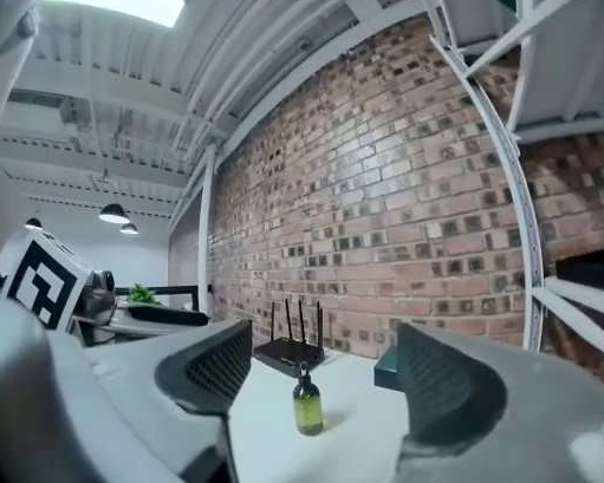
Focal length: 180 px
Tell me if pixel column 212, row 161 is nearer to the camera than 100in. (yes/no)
Yes

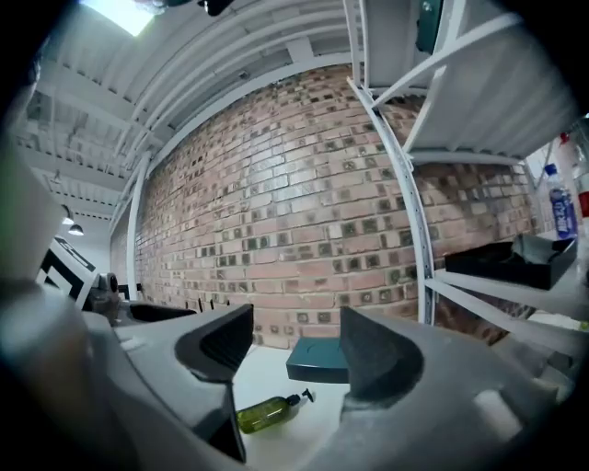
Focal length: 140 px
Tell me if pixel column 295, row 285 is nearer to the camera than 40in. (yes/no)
Yes

